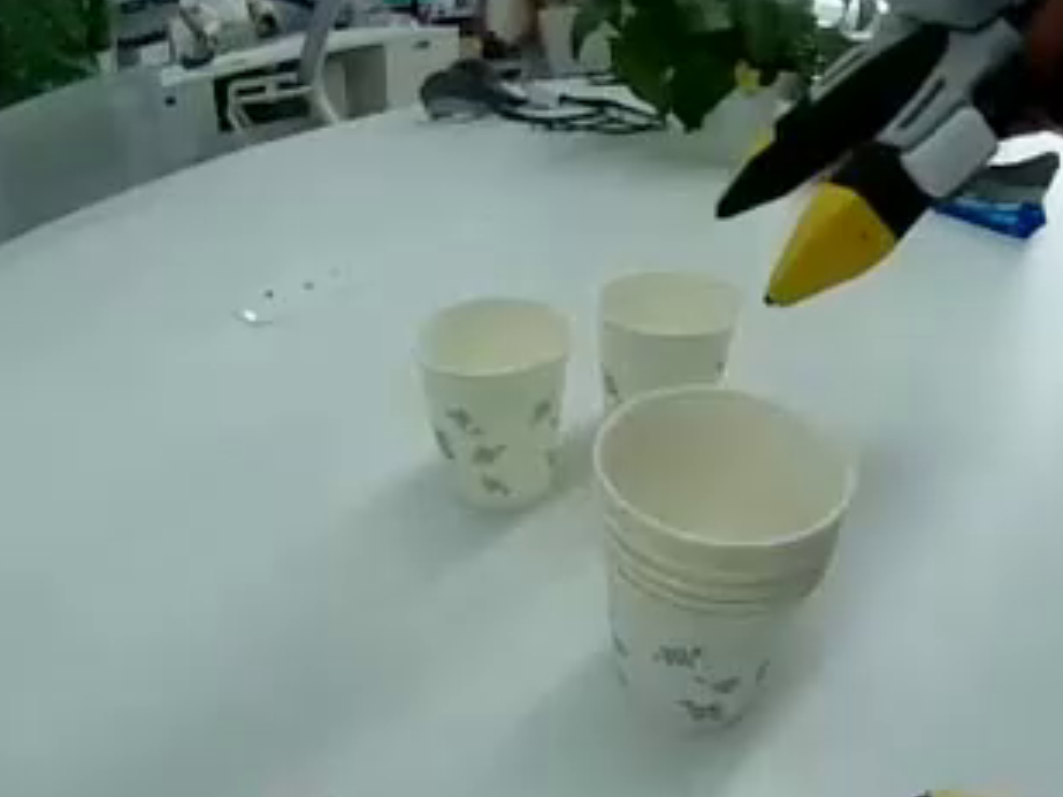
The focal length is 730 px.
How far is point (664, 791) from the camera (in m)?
0.236
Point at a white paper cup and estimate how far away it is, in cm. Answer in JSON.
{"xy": [509, 453], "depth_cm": 32.6}
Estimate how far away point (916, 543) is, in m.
0.337
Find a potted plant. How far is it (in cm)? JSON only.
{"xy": [716, 39], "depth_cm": 73.0}
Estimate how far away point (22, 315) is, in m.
0.513
